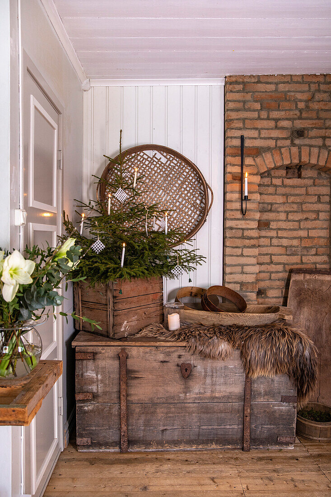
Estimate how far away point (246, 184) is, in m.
2.533
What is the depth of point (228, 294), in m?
2.566
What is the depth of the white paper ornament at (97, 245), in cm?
215.8
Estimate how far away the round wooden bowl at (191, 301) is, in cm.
264.6
